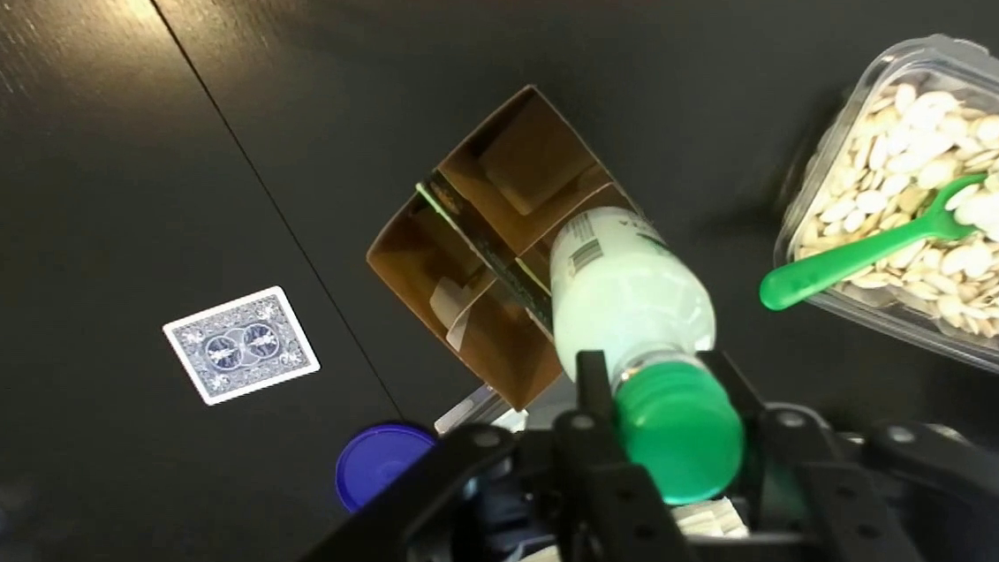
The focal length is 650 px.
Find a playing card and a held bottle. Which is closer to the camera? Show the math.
Playing card: pixel (241, 345), depth ≈ 45.2 cm
Held bottle: pixel (631, 287), depth ≈ 19.7 cm
Depths: 19.7 < 45.2
Closer: held bottle
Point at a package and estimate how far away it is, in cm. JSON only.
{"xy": [534, 155], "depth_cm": 39.8}
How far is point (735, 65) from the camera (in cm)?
38.1
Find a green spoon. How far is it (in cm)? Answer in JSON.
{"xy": [861, 256], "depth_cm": 34.8}
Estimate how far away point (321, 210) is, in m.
0.417
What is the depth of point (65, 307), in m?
0.445
